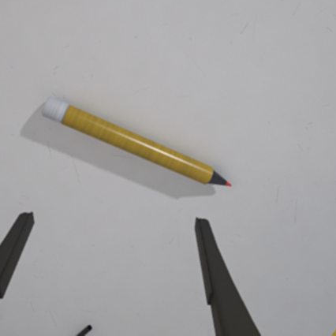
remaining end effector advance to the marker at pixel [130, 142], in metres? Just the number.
0.077
